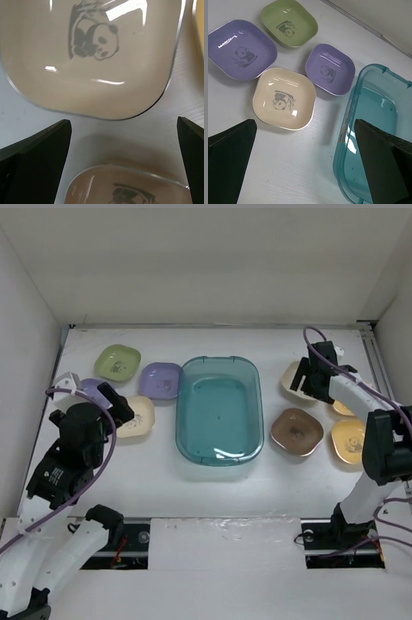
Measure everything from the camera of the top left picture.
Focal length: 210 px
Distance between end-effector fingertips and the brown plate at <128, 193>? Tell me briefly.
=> Distance is 12.2 cm.
